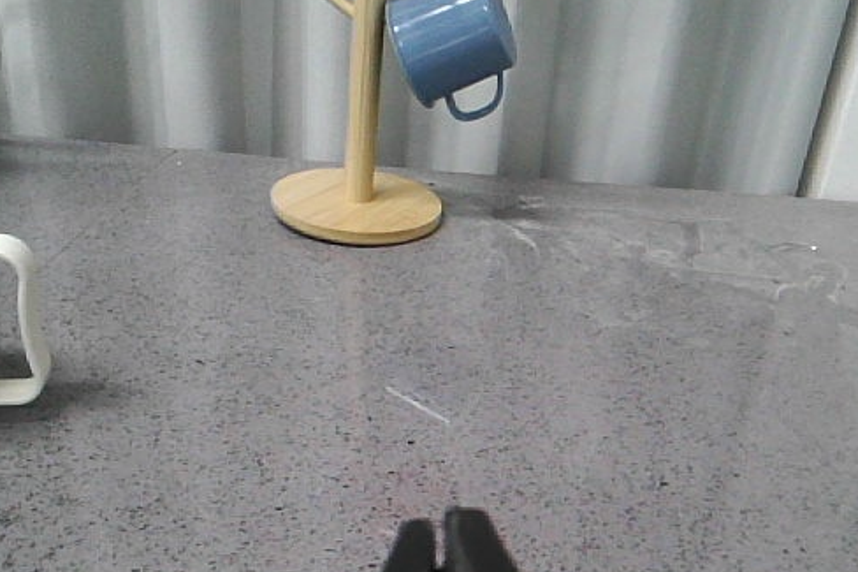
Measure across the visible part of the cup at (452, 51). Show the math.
Actual span ≈ 7.6 cm
Edges: (403, 71), (511, 29)
Span in the image = √((511 − 403)² + (71 − 29)²) = 116 px
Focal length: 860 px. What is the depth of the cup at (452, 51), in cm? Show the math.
Depth = focal length × actual span / span in the image = 860 × 7.6 / 116 = 56.3 cm
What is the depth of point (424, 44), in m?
0.534
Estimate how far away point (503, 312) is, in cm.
50.9
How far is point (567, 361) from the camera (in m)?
0.462
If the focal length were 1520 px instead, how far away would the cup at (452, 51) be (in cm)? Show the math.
Depth = focal length × actual span / span in the image = 1520 × 7.6 / 116 = 99.6 cm
